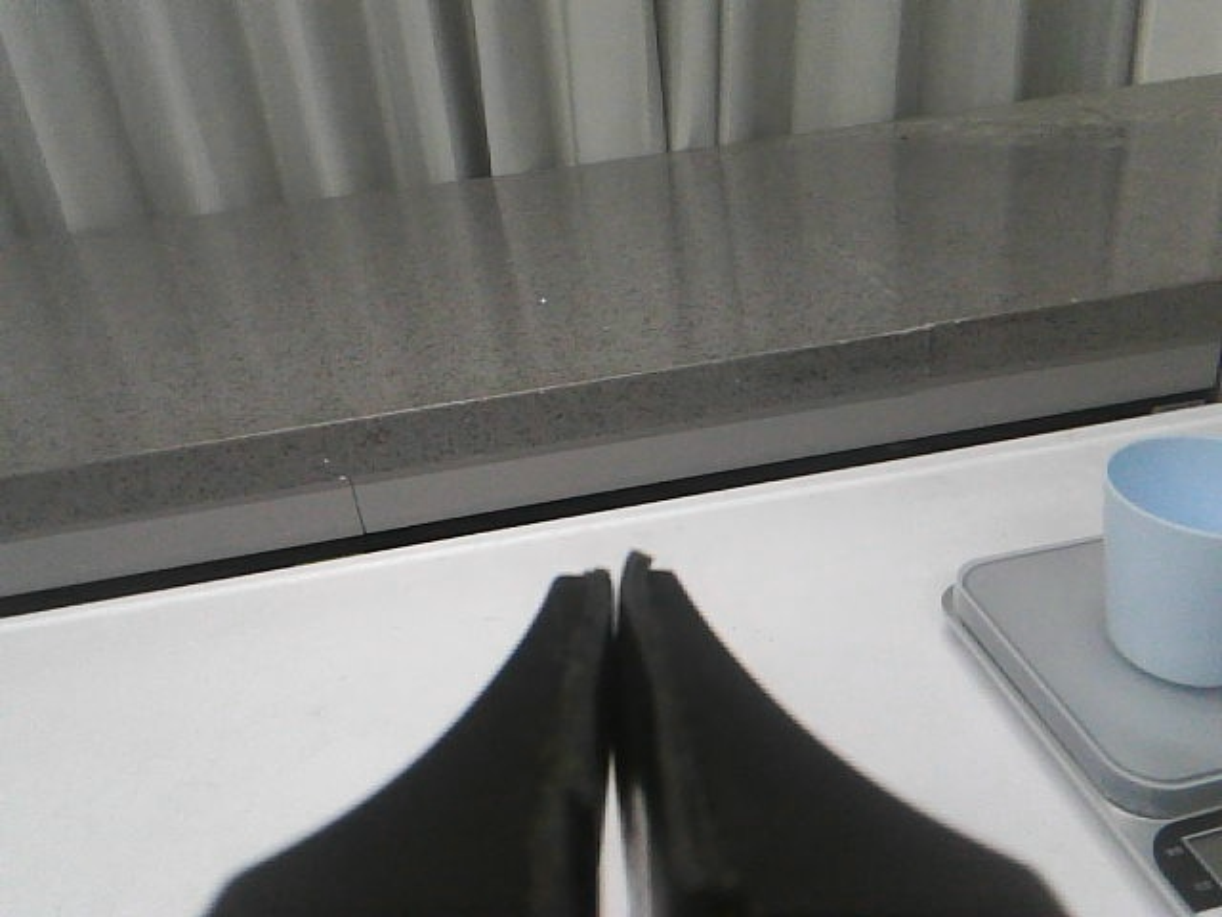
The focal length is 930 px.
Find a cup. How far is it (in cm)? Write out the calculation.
Location: (1165, 482)
Endpoints: (1162, 438), (1162, 677)
Size in the image = 677 - 438 = 239 px
Actual size ≈ 9.7 cm
Depth = focal length × actual size / size in the image = 930 × 9.7 / 239 = 37.7 cm
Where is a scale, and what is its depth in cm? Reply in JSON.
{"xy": [1135, 736], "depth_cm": 36.5}
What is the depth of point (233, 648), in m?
0.530
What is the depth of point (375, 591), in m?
0.564
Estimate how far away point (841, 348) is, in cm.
58.2
